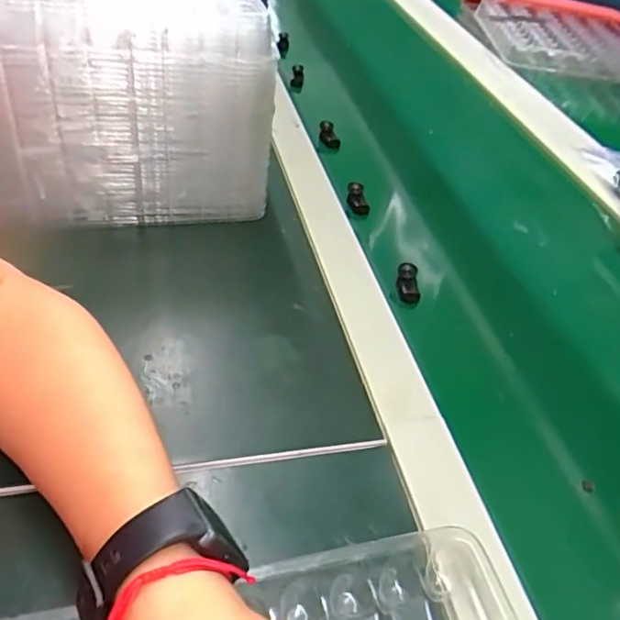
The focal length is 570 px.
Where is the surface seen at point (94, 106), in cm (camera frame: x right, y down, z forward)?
(-15.0, -14.1, 39.5)

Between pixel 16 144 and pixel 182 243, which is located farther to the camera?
pixel 182 243

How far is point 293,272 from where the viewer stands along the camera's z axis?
1.475 ft

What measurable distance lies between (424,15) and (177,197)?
0.912 m

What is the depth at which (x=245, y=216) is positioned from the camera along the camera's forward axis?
0.482 m

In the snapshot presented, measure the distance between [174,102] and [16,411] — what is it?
0.805ft

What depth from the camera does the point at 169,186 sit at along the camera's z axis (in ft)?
1.479

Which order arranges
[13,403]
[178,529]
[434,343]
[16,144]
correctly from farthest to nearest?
[434,343], [16,144], [13,403], [178,529]

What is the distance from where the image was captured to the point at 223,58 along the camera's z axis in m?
0.392

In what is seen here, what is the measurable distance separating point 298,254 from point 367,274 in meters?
0.058

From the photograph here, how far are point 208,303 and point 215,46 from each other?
7.45 inches

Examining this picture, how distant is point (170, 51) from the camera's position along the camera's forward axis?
1.250ft

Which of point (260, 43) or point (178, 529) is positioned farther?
point (260, 43)

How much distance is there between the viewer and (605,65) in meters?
0.905

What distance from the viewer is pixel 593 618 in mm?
524

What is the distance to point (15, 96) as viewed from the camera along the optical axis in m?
0.376

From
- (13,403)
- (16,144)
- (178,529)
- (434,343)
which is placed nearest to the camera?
(178,529)

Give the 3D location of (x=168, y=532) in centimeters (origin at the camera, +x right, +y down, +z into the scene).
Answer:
(-4.9, 7.6, 19.5)

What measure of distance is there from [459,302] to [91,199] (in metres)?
0.771

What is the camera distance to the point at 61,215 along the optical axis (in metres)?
0.440

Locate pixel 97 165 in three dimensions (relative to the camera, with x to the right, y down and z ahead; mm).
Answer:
(-158, -108, 423)

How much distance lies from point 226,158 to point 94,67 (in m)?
0.113

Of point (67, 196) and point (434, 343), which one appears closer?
point (67, 196)
